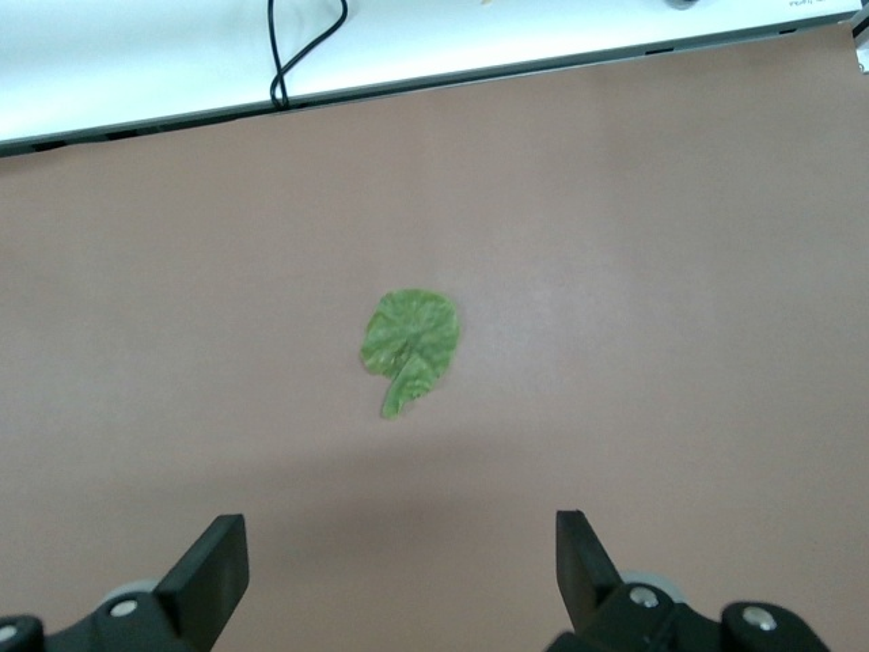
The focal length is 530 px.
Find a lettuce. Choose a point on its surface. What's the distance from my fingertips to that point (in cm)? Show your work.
Where the fingertips would meet: pixel (403, 519), depth ~ 16.4 cm
Lettuce: pixel (408, 342), depth ~ 59.4 cm
Forward = object depth - fingertip depth = 59.4 - 16.4 = 43.0 cm
Right of the fingertips ~ -2.3 cm
Down from the fingertips ~ -4.3 cm
Distance = sqrt(forward**2 + right**2 + down**2) = sqrt(43.0**2 + (-2.3)**2 + (-4.3)**2) = 43.3 cm
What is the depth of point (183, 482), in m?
0.590
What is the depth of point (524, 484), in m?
0.575
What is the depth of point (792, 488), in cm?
56.3
